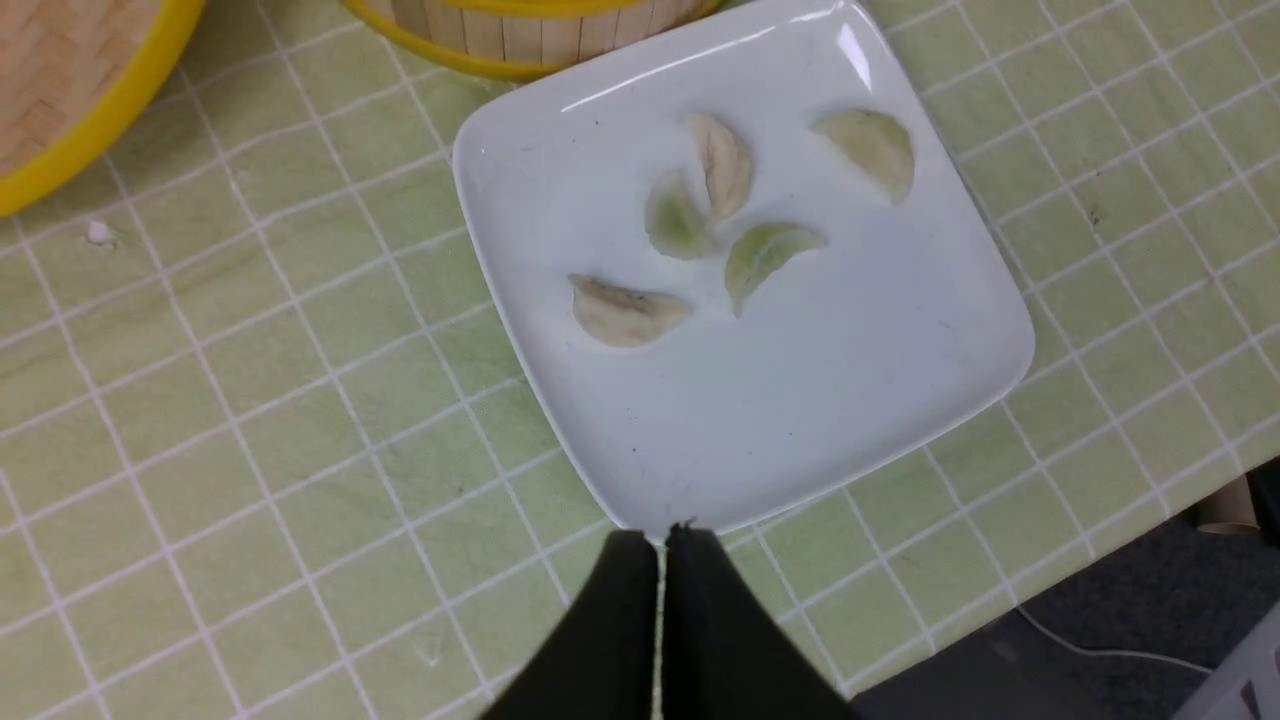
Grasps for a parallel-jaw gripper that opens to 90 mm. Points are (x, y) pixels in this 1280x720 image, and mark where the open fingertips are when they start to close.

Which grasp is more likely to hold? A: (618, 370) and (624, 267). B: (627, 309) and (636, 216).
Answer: A

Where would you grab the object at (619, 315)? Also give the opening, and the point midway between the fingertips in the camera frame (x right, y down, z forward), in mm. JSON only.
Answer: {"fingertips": [[615, 367], [626, 269]], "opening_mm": 48, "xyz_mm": [-11, -25, 426]}

